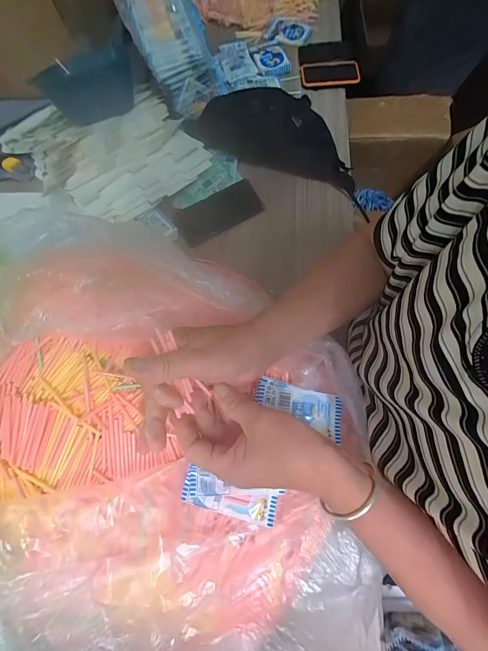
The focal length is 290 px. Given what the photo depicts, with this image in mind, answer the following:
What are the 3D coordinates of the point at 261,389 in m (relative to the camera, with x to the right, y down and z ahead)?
(0.020, 0.076, 0.339)

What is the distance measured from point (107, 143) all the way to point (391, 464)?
0.639 metres

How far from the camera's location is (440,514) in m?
0.208

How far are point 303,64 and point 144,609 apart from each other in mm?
956

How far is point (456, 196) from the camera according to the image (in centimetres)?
21.7

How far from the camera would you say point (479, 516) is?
191 millimetres

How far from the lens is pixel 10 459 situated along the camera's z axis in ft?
0.943

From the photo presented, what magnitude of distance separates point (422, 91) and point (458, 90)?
0.287ft

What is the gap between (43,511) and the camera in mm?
273

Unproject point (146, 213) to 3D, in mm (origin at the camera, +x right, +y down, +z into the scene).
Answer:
(-177, -202, 521)

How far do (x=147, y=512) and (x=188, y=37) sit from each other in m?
0.735

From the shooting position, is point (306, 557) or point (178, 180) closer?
point (306, 557)

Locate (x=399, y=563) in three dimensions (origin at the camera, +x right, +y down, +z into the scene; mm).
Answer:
(129, 198, 239)

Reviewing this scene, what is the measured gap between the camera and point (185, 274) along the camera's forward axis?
1.082 ft

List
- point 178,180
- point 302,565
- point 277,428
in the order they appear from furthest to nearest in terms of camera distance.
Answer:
1. point 178,180
2. point 302,565
3. point 277,428

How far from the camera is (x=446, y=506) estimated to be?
21.0 cm

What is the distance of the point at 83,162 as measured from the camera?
1.673 ft

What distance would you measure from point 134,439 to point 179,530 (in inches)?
4.04

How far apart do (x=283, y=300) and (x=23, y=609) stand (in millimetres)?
342

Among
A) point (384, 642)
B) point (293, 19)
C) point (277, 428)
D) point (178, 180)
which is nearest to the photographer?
point (277, 428)

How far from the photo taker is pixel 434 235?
0.245 metres

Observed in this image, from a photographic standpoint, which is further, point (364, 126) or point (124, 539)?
point (364, 126)

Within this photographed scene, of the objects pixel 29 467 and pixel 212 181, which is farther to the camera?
pixel 212 181
